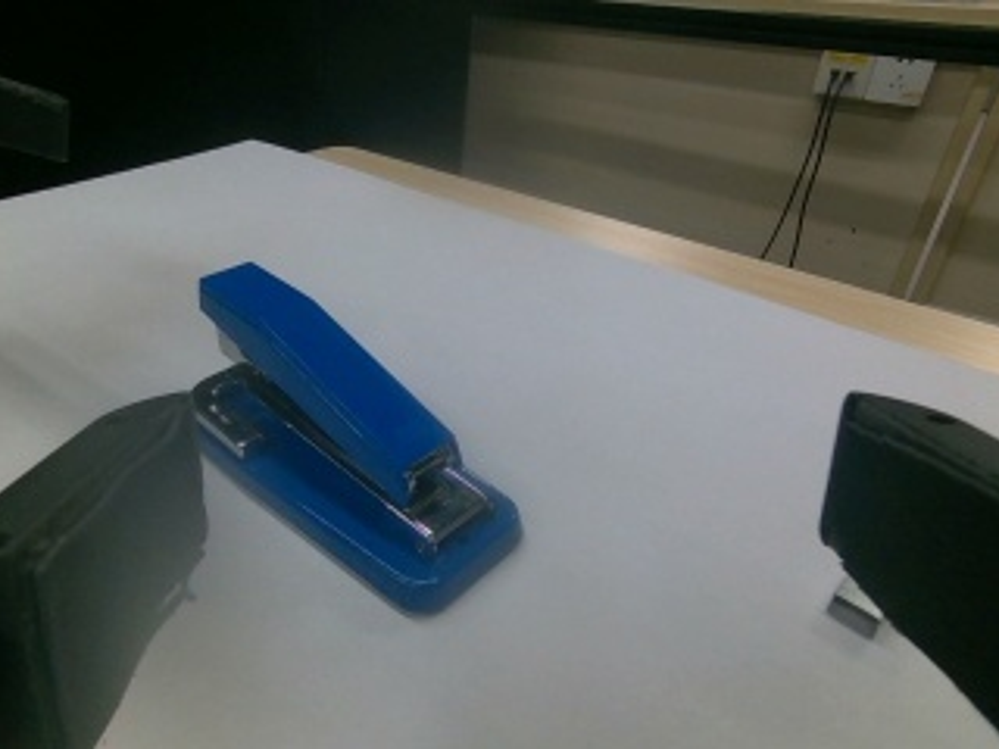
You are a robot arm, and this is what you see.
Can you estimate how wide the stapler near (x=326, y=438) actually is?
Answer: I'd say 5.9 cm.
